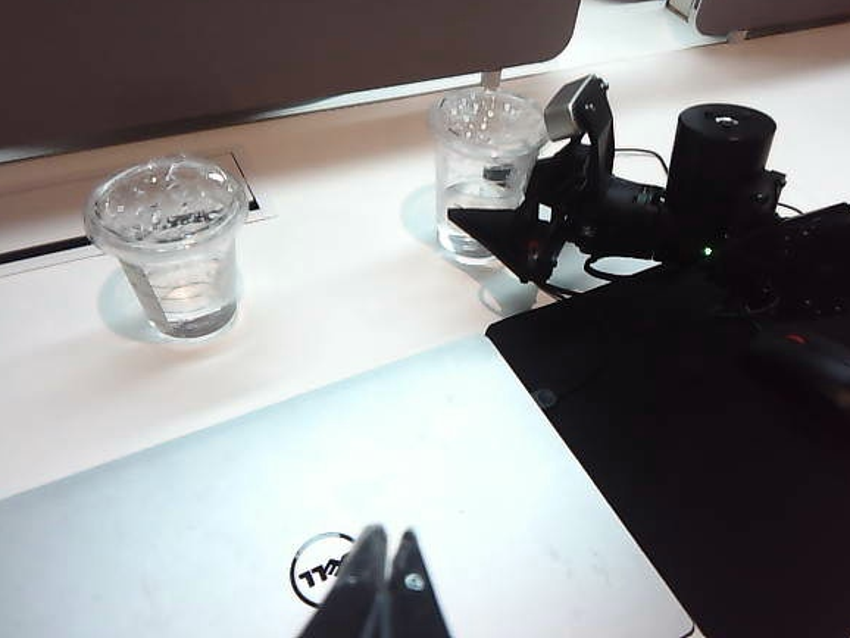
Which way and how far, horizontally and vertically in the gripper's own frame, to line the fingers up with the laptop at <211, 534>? left 12.7 cm, then down 21.8 cm
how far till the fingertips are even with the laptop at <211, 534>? ~19.0 cm
